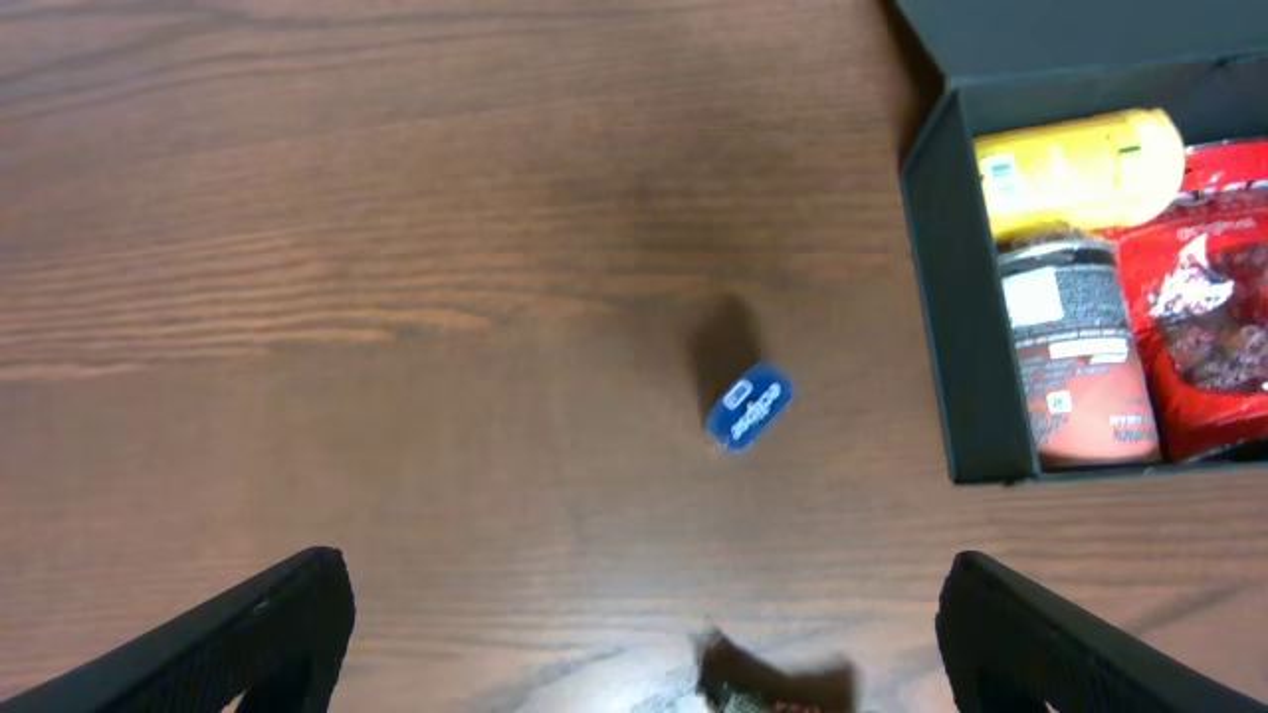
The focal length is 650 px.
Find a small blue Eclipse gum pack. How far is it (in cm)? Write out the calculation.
Location: (759, 395)
Endpoints: (717, 439), (781, 375)
Span in the image = √((781 - 717)² + (439 - 375)²) = 91 px
Physical span ≈ 3.9 cm
Depth = focal length × physical span / span in the image = 650 × 3.9 / 91 = 27.9 cm
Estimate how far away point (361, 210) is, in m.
0.398
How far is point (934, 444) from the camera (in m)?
0.338
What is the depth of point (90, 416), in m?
0.386
